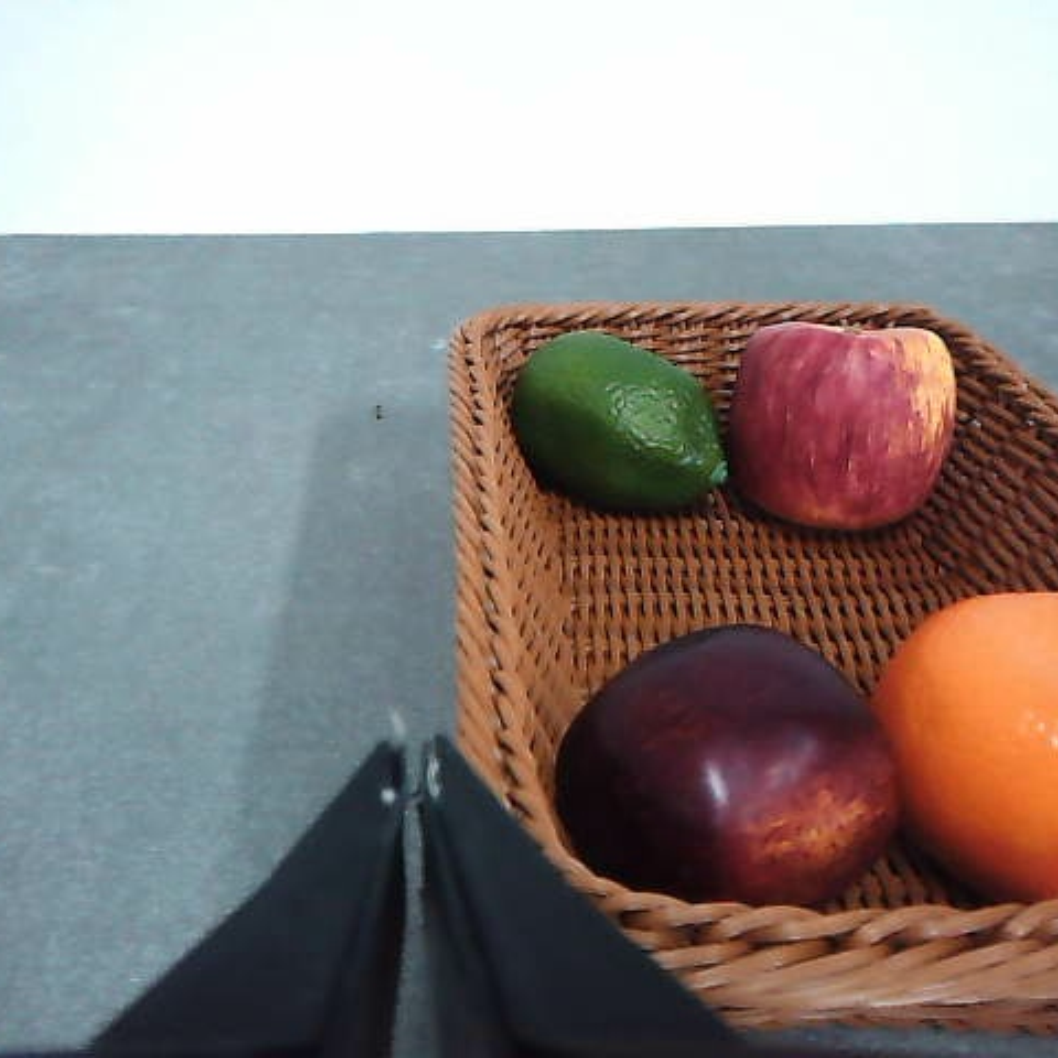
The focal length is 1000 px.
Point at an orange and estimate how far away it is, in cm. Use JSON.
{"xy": [1001, 743], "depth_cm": 20.1}
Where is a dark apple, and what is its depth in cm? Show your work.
Pixel: (726, 763)
Edges: (556, 765), (895, 765)
Size in pixels = 895 - 556 = 339 px
Actual size ≈ 6.8 cm
Depth = focal length × actual size / size in pixels = 1000 × 6.8 / 339 = 20.1 cm
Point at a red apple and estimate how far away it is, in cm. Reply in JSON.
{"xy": [840, 422], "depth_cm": 31.8}
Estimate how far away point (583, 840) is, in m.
0.21
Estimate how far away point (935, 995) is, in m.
0.16
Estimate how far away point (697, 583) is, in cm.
33.5
